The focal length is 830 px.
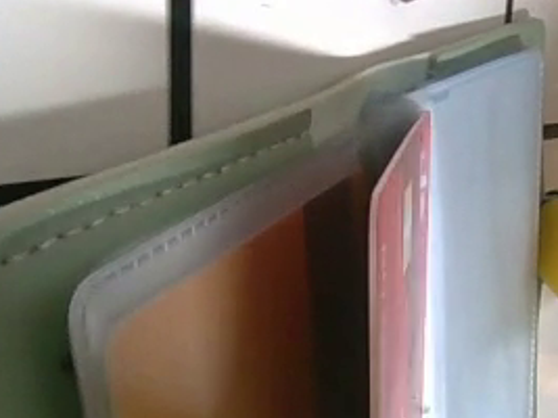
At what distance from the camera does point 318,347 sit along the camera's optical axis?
0.110 m

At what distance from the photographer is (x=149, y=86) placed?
0.293 ft

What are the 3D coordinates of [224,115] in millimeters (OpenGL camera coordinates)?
(-6, 11, -100)

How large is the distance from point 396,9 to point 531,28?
60 mm

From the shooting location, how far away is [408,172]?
110 mm

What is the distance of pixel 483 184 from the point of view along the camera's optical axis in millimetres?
148

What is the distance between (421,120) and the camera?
0.397 ft

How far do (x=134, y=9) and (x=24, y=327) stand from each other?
0.110 feet

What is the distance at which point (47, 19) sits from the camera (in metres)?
0.078

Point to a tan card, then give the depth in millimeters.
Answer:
(224, 364), 93 millimeters

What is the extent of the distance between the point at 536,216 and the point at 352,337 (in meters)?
0.078

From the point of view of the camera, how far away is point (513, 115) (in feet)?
0.520

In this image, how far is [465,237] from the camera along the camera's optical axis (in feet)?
0.462

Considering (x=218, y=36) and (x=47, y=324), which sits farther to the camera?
(x=218, y=36)

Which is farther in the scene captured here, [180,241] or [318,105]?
[318,105]

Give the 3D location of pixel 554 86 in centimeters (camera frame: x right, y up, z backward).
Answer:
(6.9, 3.1, -20.2)

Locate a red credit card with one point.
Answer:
(402,312)

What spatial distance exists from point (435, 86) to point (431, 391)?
50 mm

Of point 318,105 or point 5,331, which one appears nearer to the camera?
point 5,331
